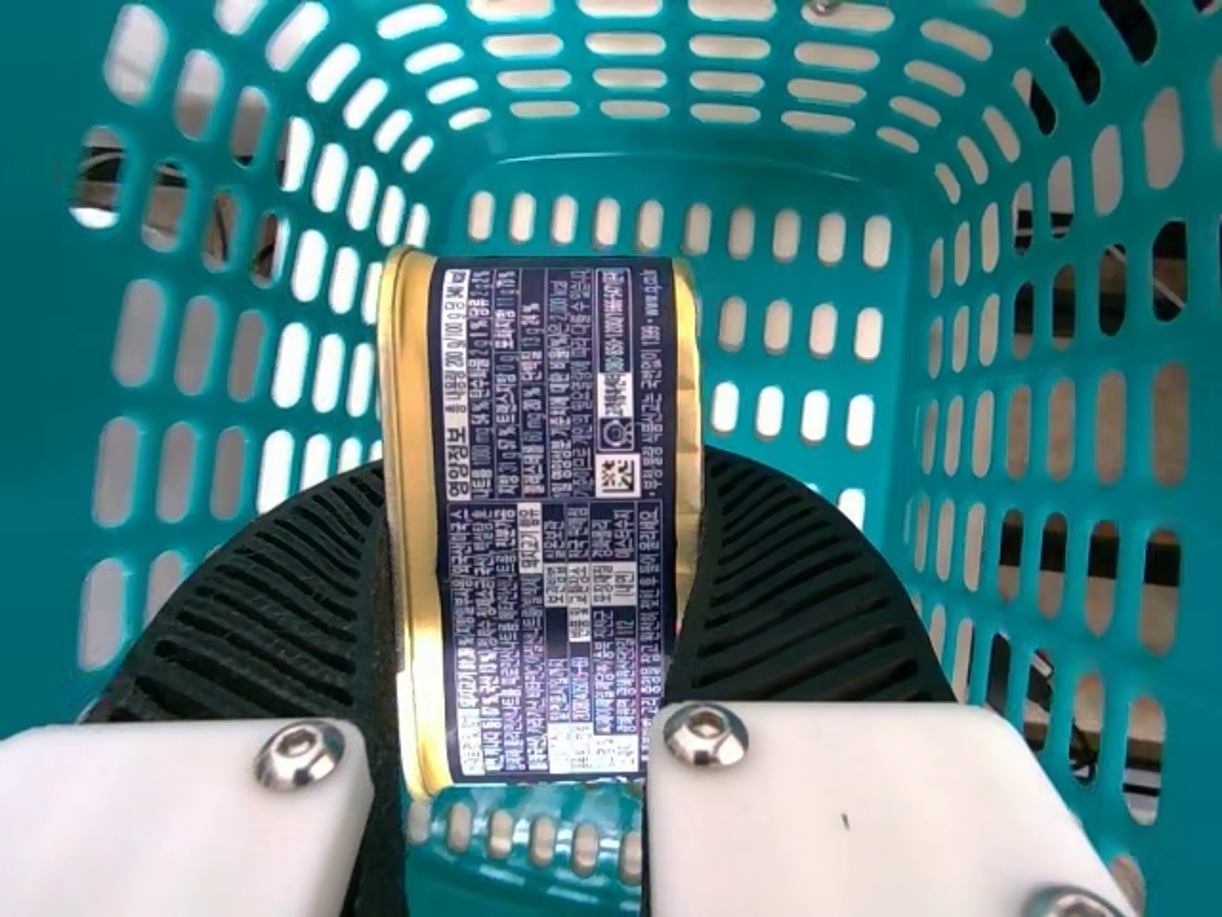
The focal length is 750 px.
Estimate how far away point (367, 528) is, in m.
0.110
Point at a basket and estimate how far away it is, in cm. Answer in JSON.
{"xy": [940, 211], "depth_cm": 27.5}
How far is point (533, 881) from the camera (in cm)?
30.8
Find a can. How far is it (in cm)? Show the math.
Position in the image: (541, 377)
Endpoints: (533, 259), (563, 777)
Size in the image = √((563 − 533)² + (777 − 259)²) = 519 px
True size ≈ 8.2 cm
Distance from the camera = focal length × true size / size in the image = 750 × 8.2 / 519 = 11.8 cm
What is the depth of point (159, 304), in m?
0.184
